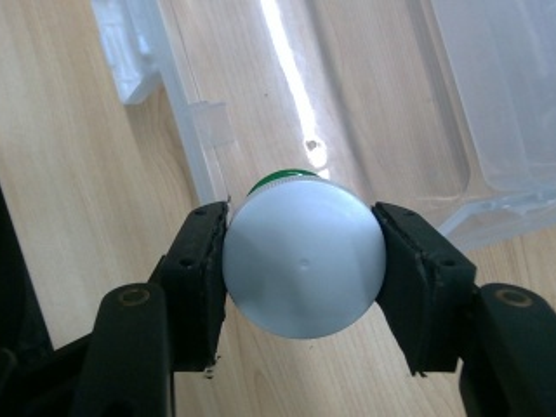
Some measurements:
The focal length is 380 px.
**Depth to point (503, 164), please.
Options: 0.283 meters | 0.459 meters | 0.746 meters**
0.283 meters

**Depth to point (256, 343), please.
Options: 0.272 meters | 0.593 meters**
0.272 meters

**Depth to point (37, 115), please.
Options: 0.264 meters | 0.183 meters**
0.264 meters

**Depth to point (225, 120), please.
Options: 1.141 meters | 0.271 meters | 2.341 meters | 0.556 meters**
0.271 meters

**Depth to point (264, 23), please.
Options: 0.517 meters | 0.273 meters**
0.273 meters

